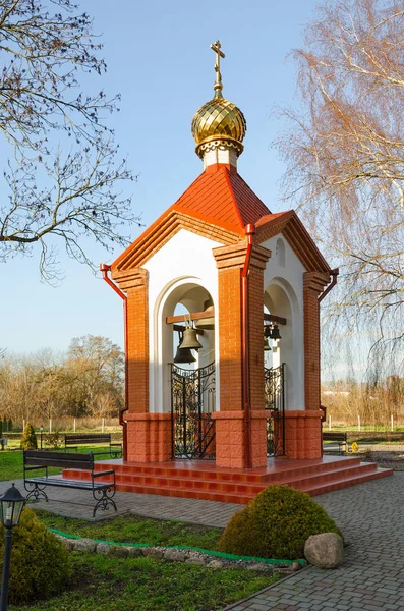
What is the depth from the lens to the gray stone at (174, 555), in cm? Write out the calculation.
Edge pixels: (163, 553), (188, 556)
Actual size parallel to the image plane ~ 23.5 cm
Size in pixels = sqrt((188 - 163)**2 + (556 - 553)**2) = 25 px
Focal length ~ 580 px
Distance = focal length * actual size / size in pixels = 580 * 23.5 / 25 = 545.2 cm
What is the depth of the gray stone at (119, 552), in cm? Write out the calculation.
Edge pixels: (110, 551), (127, 554)
Actual size parallel to the image plane ~ 16.8 cm
Size in pixels = sqrt((127 - 110)**2 + (554 - 551)**2) = 17 px
Distance = focal length * actual size / size in pixels = 580 * 16.8 / 17 = 573.2 cm
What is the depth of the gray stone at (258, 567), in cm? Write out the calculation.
Edge pixels: (246, 567), (267, 567)
Actual size parallel to the image plane ~ 18.6 cm
Size in pixels = 267 - 246 = 21 px
Distance = focal length * actual size / size in pixels = 580 * 18.6 / 21 = 513.7 cm
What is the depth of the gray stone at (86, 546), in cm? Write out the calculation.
Edge pixels: (74, 543), (96, 547)
Actual size parallel to the image plane ~ 22.5 cm
Size in pixels = sqrt((96 - 74)**2 + (547 - 543)**2) = 22 px
Distance = focal length * actual size / size in pixels = 580 * 22.5 / 22 = 593.2 cm
